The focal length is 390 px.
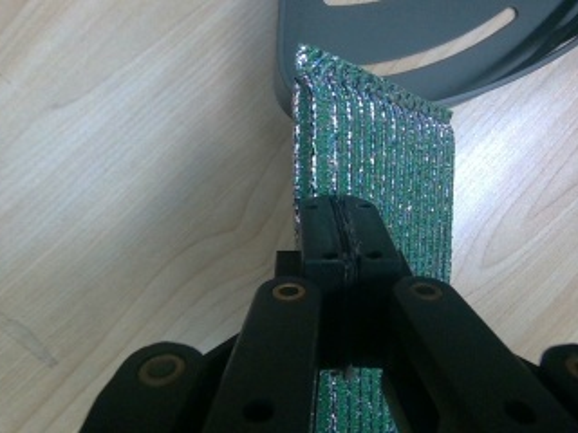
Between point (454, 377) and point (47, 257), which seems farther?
point (47, 257)

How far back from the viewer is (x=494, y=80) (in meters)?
0.214

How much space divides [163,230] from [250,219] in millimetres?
46

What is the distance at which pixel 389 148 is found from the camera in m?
0.158

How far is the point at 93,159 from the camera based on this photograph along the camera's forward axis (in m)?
0.204

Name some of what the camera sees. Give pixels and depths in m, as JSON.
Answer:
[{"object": "sponge", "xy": [376, 181], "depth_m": 0.150}, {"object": "rack", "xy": [421, 55], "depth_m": 0.212}]

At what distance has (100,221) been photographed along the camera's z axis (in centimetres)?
20.6

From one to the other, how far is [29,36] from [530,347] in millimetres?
324

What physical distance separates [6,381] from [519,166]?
304 millimetres

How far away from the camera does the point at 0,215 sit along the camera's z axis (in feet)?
0.665

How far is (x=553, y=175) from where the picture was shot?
222 mm

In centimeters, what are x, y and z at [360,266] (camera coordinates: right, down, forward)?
(1.5, 1.0, 8.1)

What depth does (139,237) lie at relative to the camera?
8.20 inches

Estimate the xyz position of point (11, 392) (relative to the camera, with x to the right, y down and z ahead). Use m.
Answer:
(-0.146, 0.093, 0.208)

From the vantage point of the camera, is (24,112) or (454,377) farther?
(24,112)

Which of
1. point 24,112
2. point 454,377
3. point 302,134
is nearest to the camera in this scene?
point 454,377

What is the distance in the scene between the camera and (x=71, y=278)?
0.207 metres

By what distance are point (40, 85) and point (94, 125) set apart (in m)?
0.033
